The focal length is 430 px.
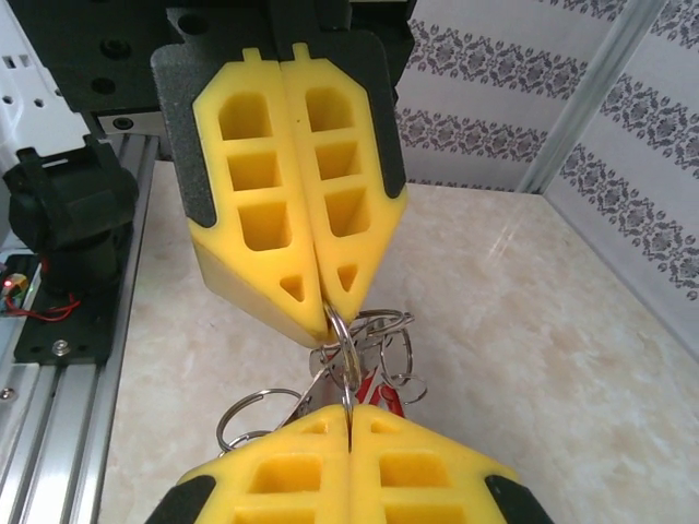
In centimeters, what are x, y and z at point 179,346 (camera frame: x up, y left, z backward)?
(-7.6, 16.1, -40.5)

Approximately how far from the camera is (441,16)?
0.639 m

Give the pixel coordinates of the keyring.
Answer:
(346, 356)

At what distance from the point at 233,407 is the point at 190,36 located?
33.3 cm

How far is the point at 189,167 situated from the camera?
0.088 meters

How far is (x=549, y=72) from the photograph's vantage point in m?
0.744

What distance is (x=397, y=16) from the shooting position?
0.132 metres

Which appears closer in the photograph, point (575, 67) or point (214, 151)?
point (214, 151)

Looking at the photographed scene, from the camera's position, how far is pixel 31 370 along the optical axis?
0.354 meters

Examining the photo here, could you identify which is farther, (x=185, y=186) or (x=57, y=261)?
(x=57, y=261)

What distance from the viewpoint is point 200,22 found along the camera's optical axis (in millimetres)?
94

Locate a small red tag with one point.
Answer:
(370, 384)

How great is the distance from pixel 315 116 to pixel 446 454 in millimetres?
77

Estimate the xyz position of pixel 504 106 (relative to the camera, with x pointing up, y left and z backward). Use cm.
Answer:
(29.0, -27.9, -77.3)

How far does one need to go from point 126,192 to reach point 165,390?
0.173 meters

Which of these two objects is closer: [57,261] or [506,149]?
[57,261]

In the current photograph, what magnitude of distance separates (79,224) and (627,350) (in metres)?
0.638

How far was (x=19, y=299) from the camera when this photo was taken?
394 millimetres

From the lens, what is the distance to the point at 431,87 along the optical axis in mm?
716
